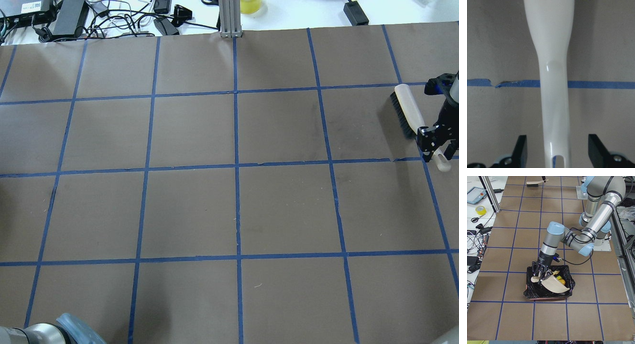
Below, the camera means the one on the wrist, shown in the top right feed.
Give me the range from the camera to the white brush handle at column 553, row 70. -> 13.4 cm
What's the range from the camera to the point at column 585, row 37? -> 18.0 cm
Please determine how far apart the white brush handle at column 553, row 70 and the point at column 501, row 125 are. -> 13.0 cm
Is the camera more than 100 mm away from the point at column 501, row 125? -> Yes
